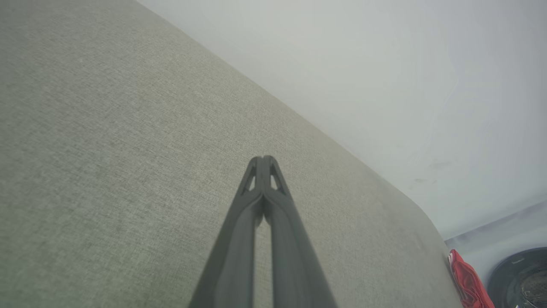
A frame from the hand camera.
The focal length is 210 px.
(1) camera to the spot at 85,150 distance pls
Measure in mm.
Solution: 160
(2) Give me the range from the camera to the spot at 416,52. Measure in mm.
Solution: 558
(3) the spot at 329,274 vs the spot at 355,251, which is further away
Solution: spot at 355,251
